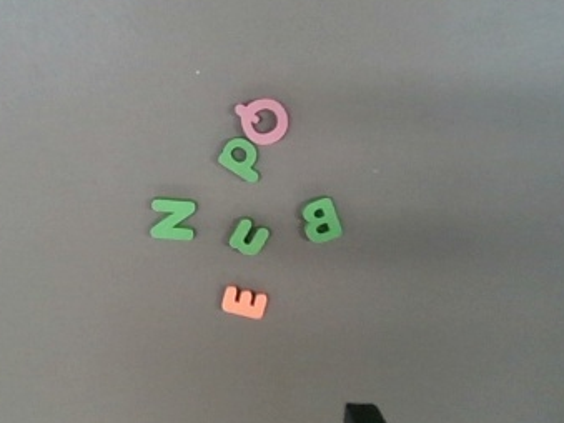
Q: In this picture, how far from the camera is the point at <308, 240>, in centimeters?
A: 49.2 centimeters.
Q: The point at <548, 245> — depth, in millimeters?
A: 515 millimeters.
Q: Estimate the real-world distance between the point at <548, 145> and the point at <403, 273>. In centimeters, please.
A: 13.9 centimeters.
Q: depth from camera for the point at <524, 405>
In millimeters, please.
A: 546 millimeters.
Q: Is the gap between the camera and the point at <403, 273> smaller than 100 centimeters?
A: Yes.
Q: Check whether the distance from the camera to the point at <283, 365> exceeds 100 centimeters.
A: No.
